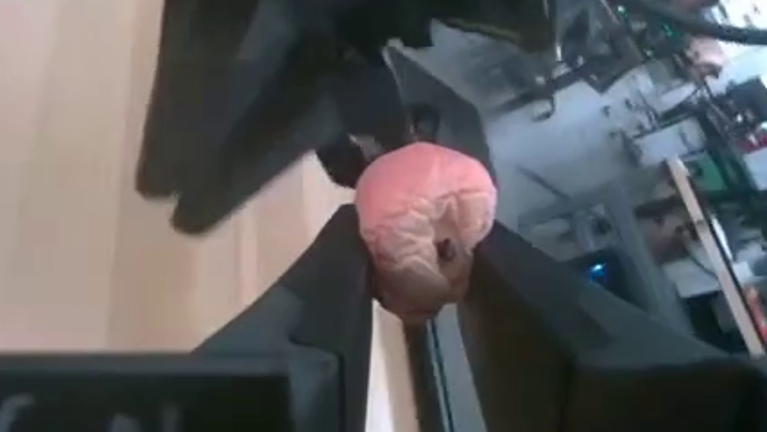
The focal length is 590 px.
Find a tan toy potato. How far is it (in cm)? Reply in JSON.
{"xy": [427, 192], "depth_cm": 9.5}
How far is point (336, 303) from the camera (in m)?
0.067
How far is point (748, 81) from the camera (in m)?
3.433
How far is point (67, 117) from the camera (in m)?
0.292
